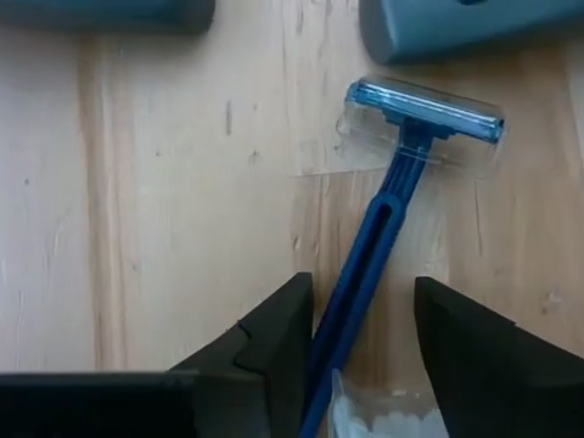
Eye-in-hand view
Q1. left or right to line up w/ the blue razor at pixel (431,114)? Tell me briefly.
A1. Right, as far as I can tell.

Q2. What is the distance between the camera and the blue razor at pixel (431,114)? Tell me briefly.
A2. About 0.094 metres from the camera.

